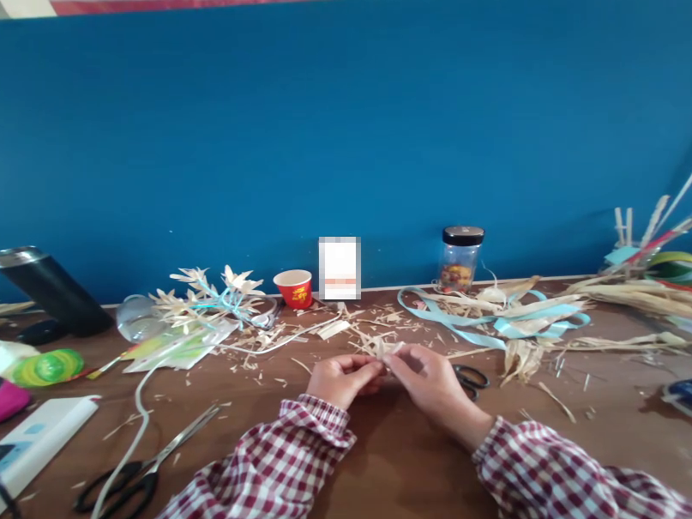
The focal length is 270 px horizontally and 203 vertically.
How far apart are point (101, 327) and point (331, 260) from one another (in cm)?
48.8

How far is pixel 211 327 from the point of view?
46.6 cm

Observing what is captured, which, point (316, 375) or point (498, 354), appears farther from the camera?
point (498, 354)

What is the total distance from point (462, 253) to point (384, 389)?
330mm

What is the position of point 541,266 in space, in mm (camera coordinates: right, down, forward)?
(462, 22, 622)

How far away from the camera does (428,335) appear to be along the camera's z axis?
0.447 m

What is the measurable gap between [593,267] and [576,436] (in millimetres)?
485

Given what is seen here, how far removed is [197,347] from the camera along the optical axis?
17.49 inches

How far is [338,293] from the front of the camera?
1.673 ft

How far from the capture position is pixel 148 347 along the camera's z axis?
456 mm

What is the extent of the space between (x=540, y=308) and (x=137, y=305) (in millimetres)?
750

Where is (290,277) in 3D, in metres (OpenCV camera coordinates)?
(-0.109, 0.050, 0.537)

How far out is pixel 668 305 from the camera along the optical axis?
44.3cm

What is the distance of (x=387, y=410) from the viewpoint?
1.058ft

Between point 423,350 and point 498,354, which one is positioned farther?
point 498,354

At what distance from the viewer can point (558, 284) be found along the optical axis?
22.62 inches

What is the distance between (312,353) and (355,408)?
126 mm

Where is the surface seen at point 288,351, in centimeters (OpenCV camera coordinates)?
(-9.4, 19.9, 43.2)

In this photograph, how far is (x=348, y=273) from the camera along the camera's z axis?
51.4cm

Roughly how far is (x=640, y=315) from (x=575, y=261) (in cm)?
18.0
